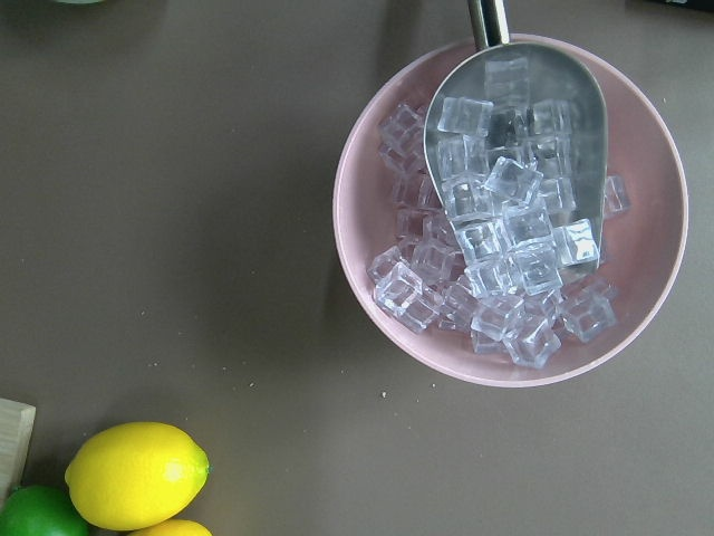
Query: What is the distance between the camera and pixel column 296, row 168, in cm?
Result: 39.1 centimeters.
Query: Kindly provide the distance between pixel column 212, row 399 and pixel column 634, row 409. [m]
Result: 0.314 meters.
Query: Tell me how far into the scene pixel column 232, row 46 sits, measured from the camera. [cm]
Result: 39.5 centimeters.
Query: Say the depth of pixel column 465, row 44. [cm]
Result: 29.5 centimeters.
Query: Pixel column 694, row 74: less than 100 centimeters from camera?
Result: Yes.
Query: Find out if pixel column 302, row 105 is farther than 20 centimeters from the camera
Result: Yes.
